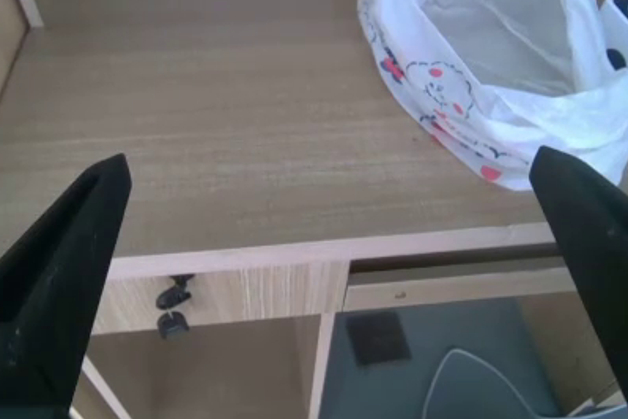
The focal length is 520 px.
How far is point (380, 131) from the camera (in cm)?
48.2
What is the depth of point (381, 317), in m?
1.165
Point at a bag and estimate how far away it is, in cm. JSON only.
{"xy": [477, 10], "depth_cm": 60.0}
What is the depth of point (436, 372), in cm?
108.8
